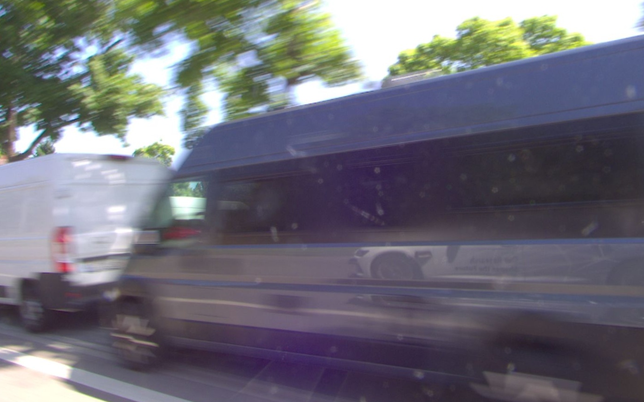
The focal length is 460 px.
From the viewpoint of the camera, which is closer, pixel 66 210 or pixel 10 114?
pixel 66 210

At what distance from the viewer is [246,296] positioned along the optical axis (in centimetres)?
396

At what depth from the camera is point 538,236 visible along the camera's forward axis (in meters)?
2.68

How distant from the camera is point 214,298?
4209 millimetres

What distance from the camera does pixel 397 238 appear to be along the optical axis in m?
3.22

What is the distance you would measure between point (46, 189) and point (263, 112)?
414 centimetres

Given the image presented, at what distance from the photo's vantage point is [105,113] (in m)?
12.9

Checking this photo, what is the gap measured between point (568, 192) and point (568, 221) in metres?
0.17

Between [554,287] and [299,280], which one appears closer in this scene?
[554,287]

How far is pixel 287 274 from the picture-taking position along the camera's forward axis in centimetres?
368

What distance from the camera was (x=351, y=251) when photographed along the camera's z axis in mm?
3385

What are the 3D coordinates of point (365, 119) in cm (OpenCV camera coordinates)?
(32, -58, 338)

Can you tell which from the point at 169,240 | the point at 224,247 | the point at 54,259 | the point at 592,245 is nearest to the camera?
the point at 592,245

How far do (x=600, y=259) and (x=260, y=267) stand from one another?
8.20ft

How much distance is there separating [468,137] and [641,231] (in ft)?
3.62

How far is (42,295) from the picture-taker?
21.6 feet

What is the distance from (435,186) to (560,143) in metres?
0.78

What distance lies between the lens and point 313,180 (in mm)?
3610

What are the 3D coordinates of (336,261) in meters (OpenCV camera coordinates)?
(0.11, 0.45, 3.48)

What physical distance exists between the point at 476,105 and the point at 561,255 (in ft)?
3.43

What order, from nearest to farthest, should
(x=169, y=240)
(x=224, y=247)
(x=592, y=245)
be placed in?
1. (x=592, y=245)
2. (x=224, y=247)
3. (x=169, y=240)

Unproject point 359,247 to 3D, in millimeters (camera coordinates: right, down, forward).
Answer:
(279, 331, 3341)

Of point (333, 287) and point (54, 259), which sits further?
point (54, 259)
